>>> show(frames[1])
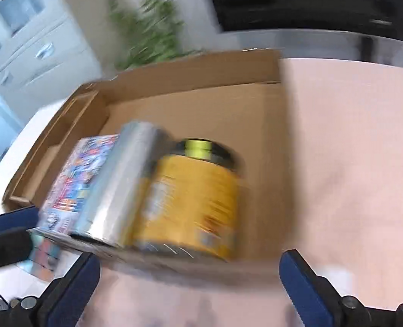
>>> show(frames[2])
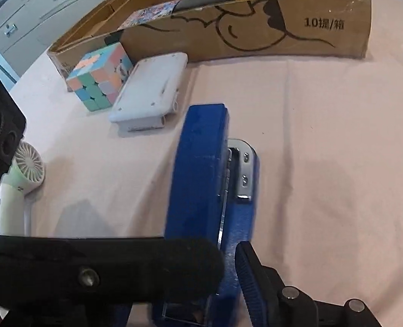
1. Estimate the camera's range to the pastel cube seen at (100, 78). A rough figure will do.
242 millimetres
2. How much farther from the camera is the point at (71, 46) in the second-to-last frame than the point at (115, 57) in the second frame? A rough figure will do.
503 millimetres
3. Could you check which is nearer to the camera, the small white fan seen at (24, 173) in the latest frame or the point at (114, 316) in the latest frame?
The point at (114, 316) in the latest frame
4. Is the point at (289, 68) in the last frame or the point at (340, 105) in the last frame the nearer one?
The point at (340, 105) in the last frame
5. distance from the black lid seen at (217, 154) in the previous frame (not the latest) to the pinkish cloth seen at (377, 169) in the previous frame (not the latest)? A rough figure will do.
245 millimetres
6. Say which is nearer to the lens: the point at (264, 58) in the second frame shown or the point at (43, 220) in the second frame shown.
The point at (43, 220) in the second frame shown
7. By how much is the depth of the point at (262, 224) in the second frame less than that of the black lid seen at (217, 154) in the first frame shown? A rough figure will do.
88 millimetres
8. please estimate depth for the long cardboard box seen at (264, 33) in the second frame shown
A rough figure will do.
236 millimetres
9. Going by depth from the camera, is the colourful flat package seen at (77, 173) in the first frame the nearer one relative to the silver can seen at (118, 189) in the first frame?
No
